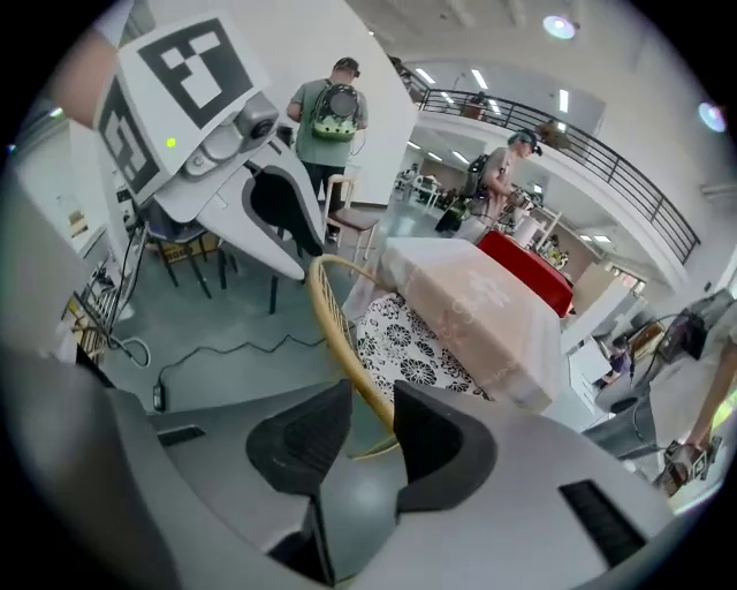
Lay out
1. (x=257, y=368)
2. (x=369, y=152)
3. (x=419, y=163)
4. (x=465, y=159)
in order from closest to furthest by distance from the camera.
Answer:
(x=257, y=368), (x=369, y=152), (x=465, y=159), (x=419, y=163)

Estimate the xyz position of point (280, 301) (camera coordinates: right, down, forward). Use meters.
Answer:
(-0.598, 0.035, 1.049)

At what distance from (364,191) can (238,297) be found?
277.4 cm

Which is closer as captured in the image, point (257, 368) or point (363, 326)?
point (363, 326)

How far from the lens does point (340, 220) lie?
123.9 centimetres

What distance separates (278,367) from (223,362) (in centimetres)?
28.6

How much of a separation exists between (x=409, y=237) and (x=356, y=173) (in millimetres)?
2296

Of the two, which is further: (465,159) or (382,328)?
(465,159)

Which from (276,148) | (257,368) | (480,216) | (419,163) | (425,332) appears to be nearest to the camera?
(276,148)

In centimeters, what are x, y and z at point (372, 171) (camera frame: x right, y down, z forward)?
(0.4, -216.9, 262.9)

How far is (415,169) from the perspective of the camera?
3.955 meters

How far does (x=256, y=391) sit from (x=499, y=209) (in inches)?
77.72

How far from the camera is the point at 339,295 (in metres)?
1.272

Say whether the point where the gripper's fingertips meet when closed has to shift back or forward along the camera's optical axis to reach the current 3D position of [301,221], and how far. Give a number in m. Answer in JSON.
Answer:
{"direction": "forward", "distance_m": 0.042}

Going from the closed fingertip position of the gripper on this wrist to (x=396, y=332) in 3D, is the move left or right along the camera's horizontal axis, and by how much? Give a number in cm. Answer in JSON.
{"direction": "right", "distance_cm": 8.1}

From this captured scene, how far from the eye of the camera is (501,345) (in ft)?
1.038

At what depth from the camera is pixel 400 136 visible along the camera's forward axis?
245.0cm

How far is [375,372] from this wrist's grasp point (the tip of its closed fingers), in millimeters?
304

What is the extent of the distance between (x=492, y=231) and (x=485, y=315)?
1.069 metres

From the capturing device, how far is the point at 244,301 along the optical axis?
952 mm

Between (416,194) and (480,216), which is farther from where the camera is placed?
(416,194)

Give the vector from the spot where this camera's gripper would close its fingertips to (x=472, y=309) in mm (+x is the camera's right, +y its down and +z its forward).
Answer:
(247, -21, 274)

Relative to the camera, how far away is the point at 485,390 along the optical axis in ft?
1.186

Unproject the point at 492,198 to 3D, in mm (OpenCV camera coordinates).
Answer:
(934, -758, 1086)

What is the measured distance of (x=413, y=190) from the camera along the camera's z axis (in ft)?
13.918

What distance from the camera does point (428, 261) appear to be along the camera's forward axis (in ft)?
1.653

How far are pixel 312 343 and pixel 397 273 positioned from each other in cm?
66.4
